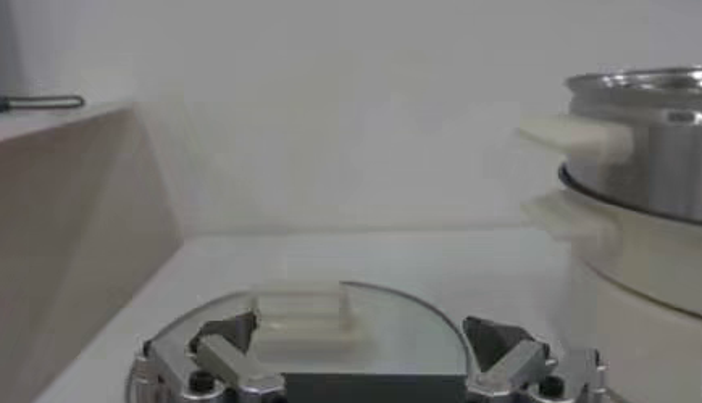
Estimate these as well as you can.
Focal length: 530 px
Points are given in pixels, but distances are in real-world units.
Distance between point [593, 208] and point [208, 218] please -> 22.3 inches
How far is point [325, 107] from me, looking through this camera? -> 28.6 inches
Along the viewing direction, how far away is point [31, 273]? -> 32.6 inches
Point [71, 91] is how far from point [536, 189]? -> 26.3 inches
What distance is there between point [244, 76] and point [31, 273]? -> 18.6 inches
